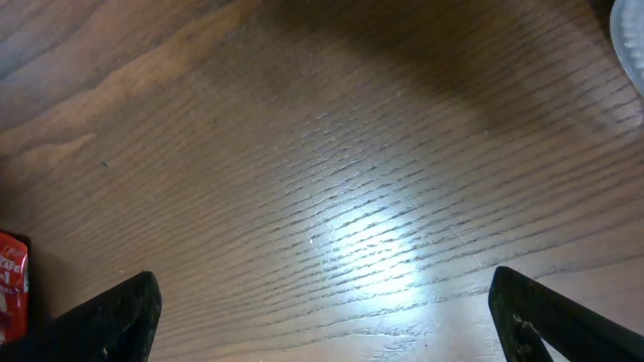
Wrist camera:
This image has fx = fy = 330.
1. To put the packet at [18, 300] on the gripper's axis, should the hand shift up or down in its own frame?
down
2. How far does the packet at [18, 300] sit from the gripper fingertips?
10.3 in
